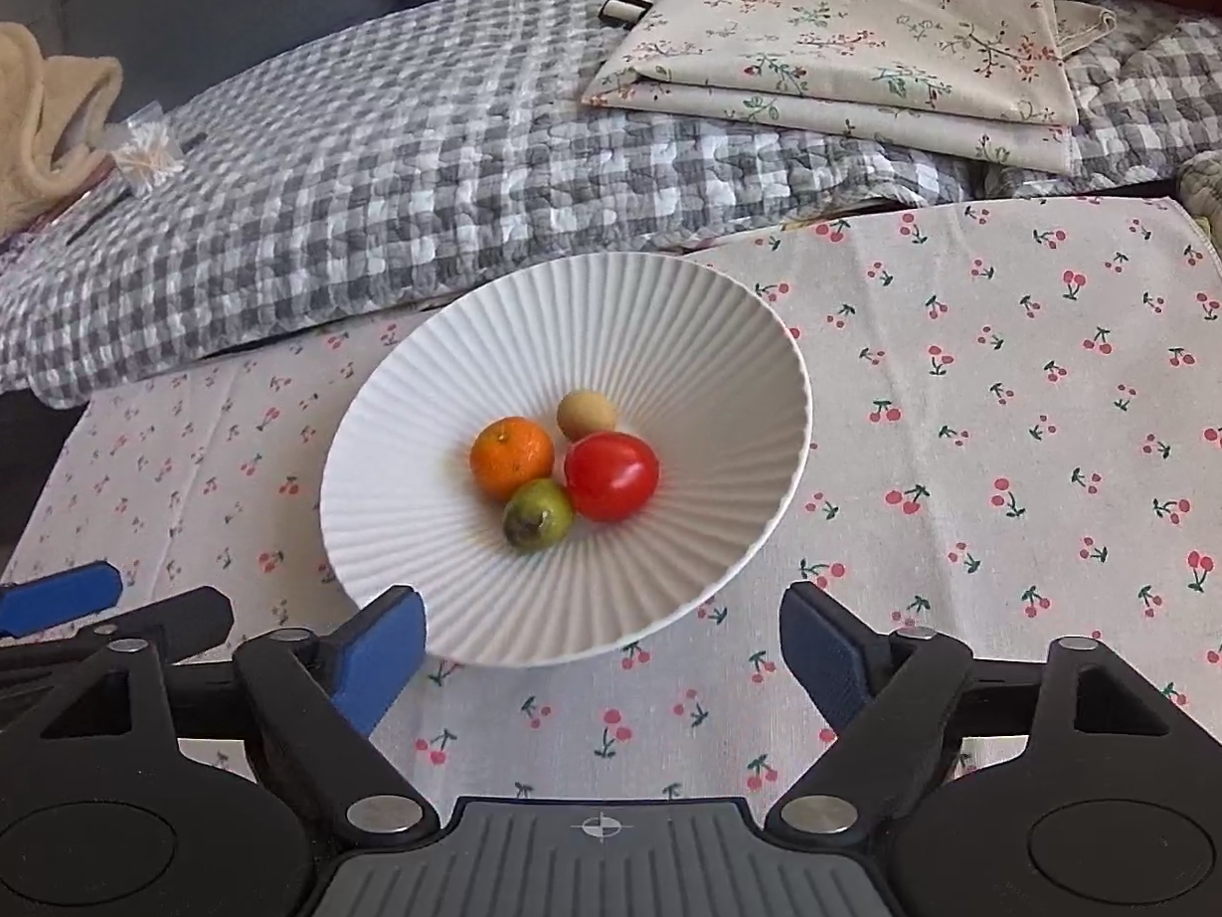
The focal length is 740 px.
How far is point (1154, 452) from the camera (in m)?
0.253
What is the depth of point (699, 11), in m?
0.491
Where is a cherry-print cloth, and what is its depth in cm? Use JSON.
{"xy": [1058, 434], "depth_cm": 27.6}
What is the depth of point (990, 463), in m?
0.280
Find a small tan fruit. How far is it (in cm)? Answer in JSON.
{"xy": [583, 411], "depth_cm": 32.6}
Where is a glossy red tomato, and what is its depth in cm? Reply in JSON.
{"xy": [611, 469], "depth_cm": 29.2}
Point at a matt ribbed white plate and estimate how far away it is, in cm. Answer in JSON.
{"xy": [699, 366], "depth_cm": 32.6}
